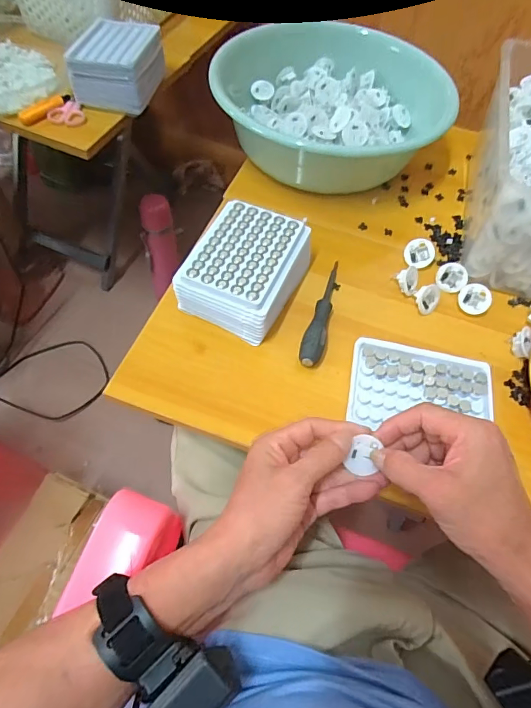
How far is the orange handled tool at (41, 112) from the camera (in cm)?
60.3
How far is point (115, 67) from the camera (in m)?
0.582
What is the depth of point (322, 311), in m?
0.450
